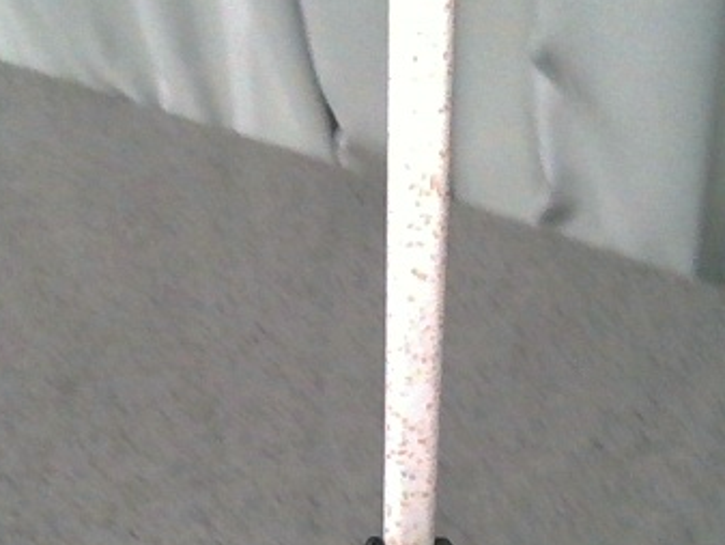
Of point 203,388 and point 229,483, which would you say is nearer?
point 229,483

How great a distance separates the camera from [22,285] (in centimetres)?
50.8

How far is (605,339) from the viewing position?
45.3 centimetres

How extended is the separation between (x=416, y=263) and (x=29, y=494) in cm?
36.1

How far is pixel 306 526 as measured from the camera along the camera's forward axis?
37.0 centimetres

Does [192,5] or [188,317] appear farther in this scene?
[192,5]

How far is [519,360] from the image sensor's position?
17.48 inches

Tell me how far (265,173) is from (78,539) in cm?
29.3

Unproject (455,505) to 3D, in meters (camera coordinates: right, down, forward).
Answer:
(0.041, 0.104, 0.376)

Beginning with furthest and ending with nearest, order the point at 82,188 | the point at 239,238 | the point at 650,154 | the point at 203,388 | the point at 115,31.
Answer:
the point at 115,31 → the point at 82,188 → the point at 239,238 → the point at 650,154 → the point at 203,388

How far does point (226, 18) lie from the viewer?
0.581 meters

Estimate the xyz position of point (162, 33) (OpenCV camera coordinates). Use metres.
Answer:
(-0.140, -0.165, 0.612)

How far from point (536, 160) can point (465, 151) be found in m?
0.053

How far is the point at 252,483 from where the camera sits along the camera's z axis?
1.279 feet

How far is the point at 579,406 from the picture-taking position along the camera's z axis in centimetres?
41.9

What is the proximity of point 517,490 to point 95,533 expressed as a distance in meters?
0.191

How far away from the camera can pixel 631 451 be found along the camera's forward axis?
39.6cm

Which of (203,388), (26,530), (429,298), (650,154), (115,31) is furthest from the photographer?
(115,31)

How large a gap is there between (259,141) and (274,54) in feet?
0.224

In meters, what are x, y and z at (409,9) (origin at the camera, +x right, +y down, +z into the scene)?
(0.004, -0.023, 0.078)

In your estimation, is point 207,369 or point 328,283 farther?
point 328,283

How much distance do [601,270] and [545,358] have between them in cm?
8.0

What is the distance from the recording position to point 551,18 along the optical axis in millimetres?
456
